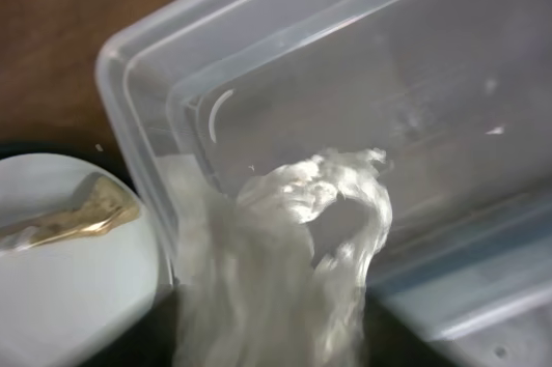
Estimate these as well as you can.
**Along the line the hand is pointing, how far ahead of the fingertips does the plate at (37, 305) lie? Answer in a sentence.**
In the pointing direction, the distance still to close between the jaws and the plate at (37, 305) is 4.9 in.

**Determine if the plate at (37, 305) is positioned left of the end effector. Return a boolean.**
True

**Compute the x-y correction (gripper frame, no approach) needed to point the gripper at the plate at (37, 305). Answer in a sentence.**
It's 7.2 in left and 5.1 in down in the gripper's frame.

